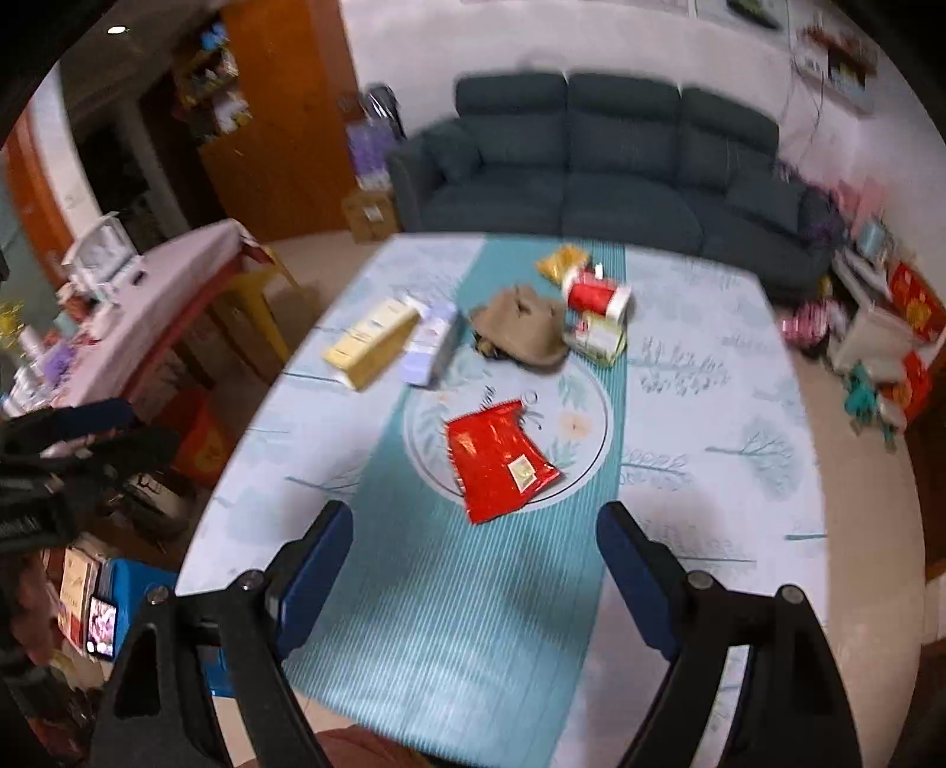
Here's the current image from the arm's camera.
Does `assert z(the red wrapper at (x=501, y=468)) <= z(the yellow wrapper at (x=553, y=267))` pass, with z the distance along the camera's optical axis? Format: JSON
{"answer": "yes"}

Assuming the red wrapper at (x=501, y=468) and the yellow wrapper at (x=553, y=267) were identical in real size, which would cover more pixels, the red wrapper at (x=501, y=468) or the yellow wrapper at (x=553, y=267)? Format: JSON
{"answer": "the red wrapper"}

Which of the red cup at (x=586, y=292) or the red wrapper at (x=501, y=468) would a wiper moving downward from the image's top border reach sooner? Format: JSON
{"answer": "the red cup"}

